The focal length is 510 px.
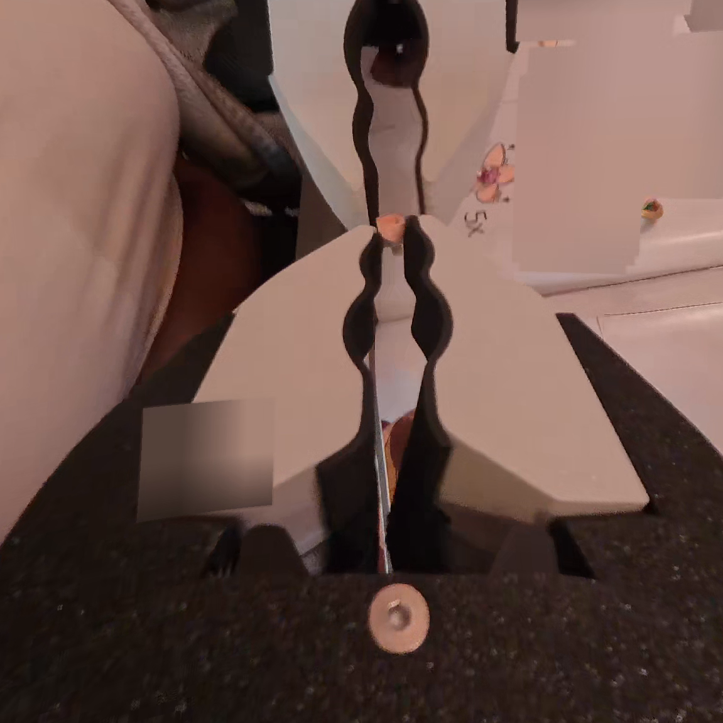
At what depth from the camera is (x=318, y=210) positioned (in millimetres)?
235

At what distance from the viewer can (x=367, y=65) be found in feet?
0.78

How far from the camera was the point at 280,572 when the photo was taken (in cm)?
6.2

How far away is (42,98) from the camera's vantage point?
17.4cm

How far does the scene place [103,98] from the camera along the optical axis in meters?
0.20

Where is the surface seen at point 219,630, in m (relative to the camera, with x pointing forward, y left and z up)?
(0.055, 0.013, -0.025)

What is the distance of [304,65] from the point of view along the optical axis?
128 mm

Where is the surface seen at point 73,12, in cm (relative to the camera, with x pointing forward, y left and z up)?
(18.9, 11.5, 14.0)

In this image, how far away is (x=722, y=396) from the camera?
0.588 ft

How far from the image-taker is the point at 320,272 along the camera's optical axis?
104 mm

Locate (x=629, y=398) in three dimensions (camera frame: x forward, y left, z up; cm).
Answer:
(7.7, -4.2, -0.5)

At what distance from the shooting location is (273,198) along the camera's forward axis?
338mm

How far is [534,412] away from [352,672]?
41 mm
